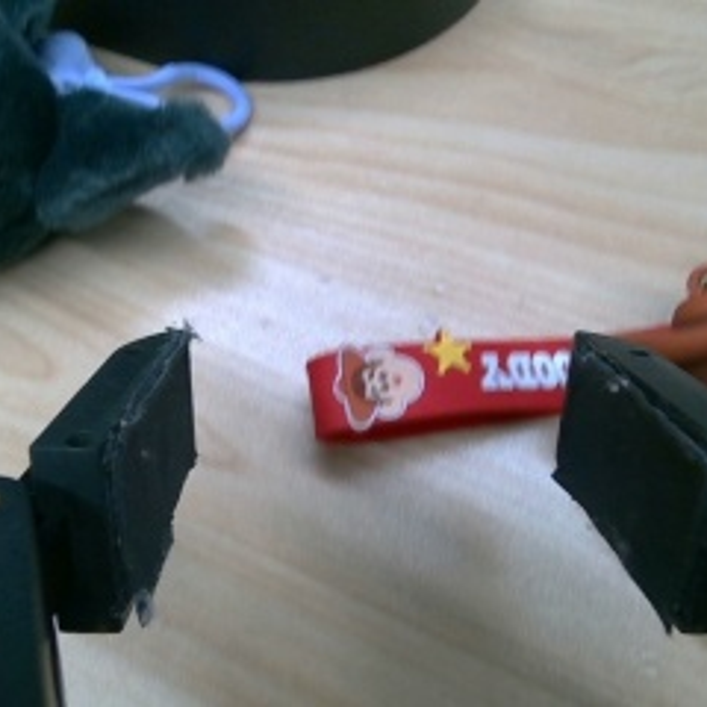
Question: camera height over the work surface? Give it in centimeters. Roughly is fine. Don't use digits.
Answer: thirteen centimetres

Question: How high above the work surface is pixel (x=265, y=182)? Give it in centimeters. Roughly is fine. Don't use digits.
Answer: zero centimetres

